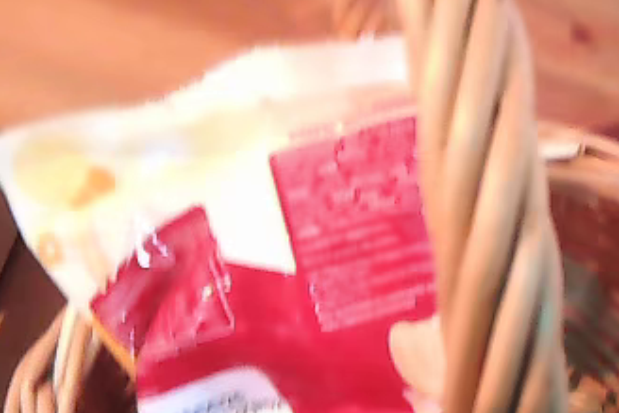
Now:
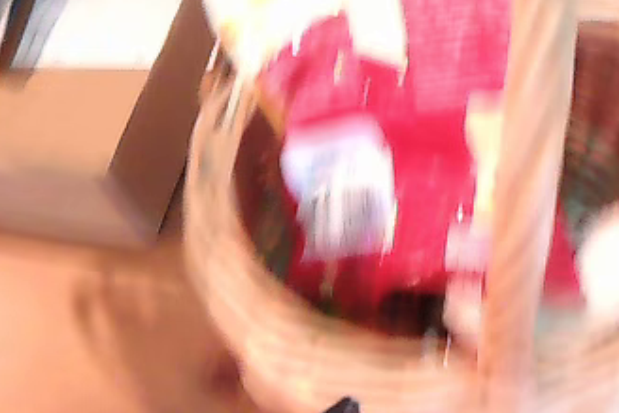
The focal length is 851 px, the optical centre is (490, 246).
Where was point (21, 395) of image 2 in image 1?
out of view
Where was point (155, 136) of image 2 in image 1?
out of view
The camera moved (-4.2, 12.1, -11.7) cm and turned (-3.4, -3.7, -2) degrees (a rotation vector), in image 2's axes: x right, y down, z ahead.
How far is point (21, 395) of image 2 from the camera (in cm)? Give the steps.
In image 1: out of view, so can't triangulate
Estimated depth ≈ 38.3 cm
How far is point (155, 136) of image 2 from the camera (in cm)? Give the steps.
In image 1: out of view, so can't triangulate
Estimated depth ≈ 40.9 cm
